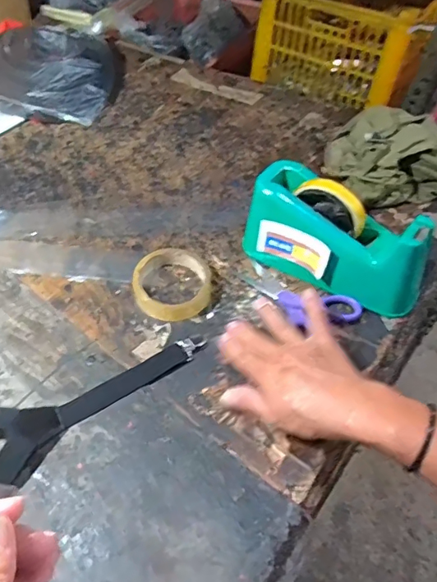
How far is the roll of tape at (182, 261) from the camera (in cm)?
58.1
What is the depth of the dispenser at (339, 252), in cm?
55.2
